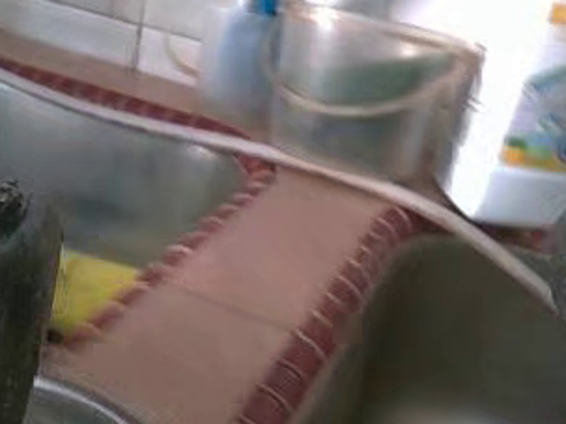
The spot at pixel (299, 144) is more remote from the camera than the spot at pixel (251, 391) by 18 cm.
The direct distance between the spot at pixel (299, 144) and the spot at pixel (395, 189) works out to 6 cm.
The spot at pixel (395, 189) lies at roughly 45 cm from the camera.
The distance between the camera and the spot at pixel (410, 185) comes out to 46 cm.
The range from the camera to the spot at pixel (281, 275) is 35 cm.
